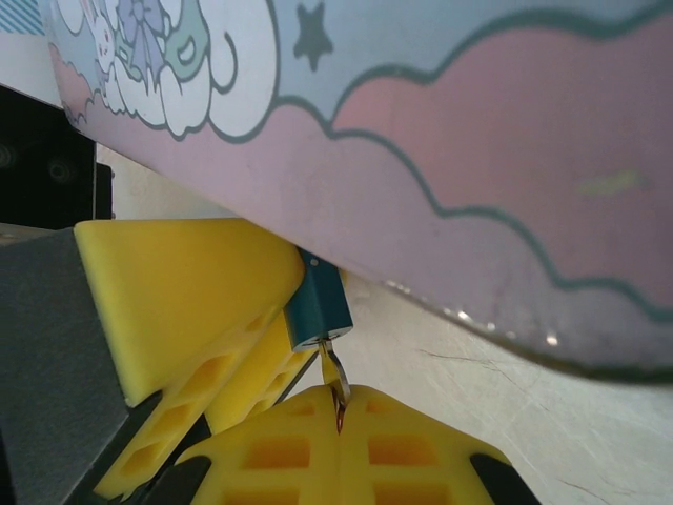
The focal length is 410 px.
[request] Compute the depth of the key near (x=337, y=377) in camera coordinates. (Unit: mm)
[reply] About 87 mm
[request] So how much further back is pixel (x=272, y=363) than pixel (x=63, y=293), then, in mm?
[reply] About 40 mm
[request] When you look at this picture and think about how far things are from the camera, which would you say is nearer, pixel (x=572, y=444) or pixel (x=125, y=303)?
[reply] Pixel (x=125, y=303)
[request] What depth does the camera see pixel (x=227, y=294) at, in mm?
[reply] About 74 mm
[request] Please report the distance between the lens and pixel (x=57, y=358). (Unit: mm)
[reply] About 66 mm
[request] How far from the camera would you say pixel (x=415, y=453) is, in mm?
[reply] About 72 mm
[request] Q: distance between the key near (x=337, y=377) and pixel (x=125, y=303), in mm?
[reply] About 44 mm
